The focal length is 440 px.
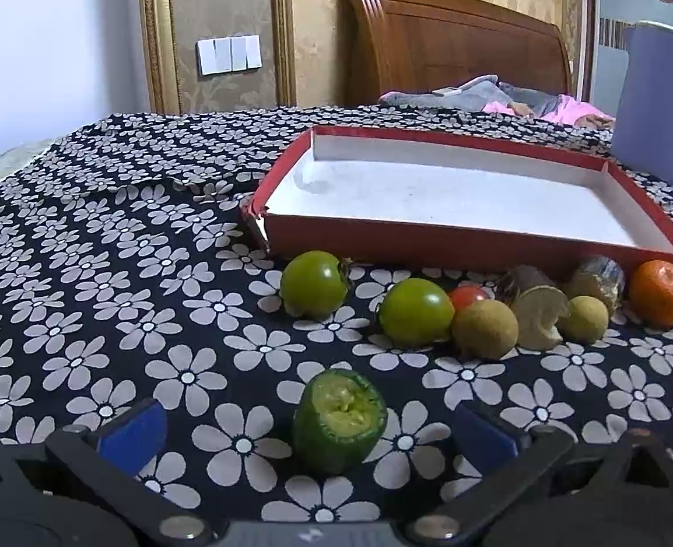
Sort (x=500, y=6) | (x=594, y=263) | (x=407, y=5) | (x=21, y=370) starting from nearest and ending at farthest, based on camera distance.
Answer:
(x=21, y=370) → (x=594, y=263) → (x=407, y=5) → (x=500, y=6)

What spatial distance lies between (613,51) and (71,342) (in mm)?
3816

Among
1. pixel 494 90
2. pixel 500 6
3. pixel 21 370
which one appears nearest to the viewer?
pixel 21 370

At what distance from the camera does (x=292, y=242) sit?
261 mm

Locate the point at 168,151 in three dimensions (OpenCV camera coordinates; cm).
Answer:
(-21.0, -15.6, 50.7)

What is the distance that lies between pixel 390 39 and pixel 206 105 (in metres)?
0.62

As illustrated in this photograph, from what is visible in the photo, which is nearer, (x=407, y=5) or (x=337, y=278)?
(x=337, y=278)

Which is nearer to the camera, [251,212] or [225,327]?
[225,327]

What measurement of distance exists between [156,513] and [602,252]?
270mm

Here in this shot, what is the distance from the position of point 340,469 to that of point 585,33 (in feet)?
11.50

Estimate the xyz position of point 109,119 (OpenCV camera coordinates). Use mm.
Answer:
(-380, -267, 633)

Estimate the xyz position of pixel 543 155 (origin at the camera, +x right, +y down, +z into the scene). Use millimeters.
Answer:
(208, -120, 390)

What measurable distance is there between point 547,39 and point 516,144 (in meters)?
2.20

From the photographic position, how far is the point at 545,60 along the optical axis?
1958 millimetres

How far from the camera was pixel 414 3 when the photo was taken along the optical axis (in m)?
1.26

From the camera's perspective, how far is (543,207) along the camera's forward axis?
0.35 metres

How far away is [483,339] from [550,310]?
0.139 feet

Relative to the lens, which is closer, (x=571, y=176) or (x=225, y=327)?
(x=225, y=327)

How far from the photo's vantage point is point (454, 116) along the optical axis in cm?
64.1

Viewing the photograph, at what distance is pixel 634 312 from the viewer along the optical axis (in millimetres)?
230

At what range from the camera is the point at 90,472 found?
0.213 ft

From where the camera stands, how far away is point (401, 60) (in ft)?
4.11

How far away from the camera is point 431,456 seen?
0.14 meters
